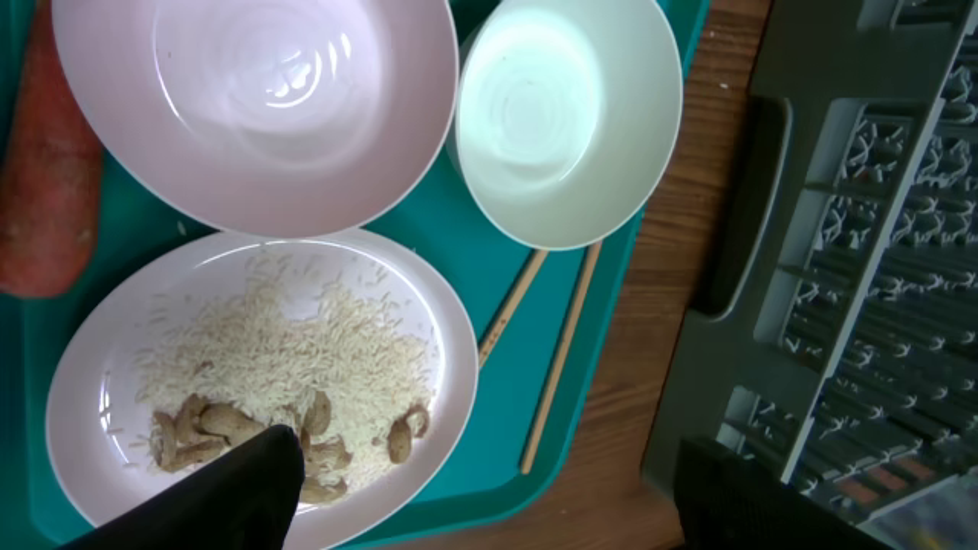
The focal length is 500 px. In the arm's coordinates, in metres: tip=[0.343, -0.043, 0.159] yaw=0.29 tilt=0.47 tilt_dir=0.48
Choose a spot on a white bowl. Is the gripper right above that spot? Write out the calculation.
White bowl: pixel (266, 104)
Going straight down, the gripper lands at: (336, 237)
Gap right in the picture ≈ -0.021 m
Gap up in the picture ≈ 0.058 m
Picture right, in the arm's axes = (cos(yaw), sin(yaw)) = (cos(0.29), sin(0.29)) = (0.958, 0.286)
Picture up, in the arm's axes = (-sin(yaw), cos(yaw)) = (-0.286, 0.958)
Move = gap right * picture right + gap up * picture up = -0.021 * (0.958, 0.286) + 0.058 * (-0.286, 0.958) = (-0.037, 0.050) m
Target = tip + move = (0.343, -0.043) + (-0.037, 0.050) = (0.306, 0.007) m
Length of the move = sqrt((-0.037)^2 + 0.050^2) = 0.062 m
Lined up (within 0.02 m)? 0.062 >= 0.02, so no
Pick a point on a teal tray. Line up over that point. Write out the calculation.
Teal tray: pixel (477, 491)
Going straight down, the gripper lands at: (336, 237)
Gap right in the picture ≈ 0.076 m
Gap up in the picture ≈ -0.194 m
Picture right, in the arm's axes = (cos(yaw), sin(yaw)) = (cos(0.29), sin(0.29)) = (0.958, 0.286)
Picture up, in the arm's axes = (-sin(yaw), cos(yaw)) = (-0.286, 0.958)
Move = gap right * picture right + gap up * picture up = 0.076 * (0.958, 0.286) + (-0.194) * (-0.286, 0.958) = (0.128, -0.164) m
Target = tip + move = (0.343, -0.043) + (0.128, -0.164) = (0.471, -0.207) m
Length of the move = sqrt(0.128^2 + (-0.164)^2) = 0.208 m
Lined up already (within 0.02 m)? 0.208 >= 0.02, so no
